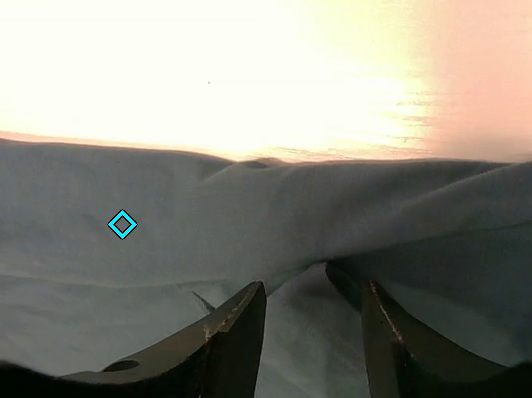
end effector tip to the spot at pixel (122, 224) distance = 12 centimetres
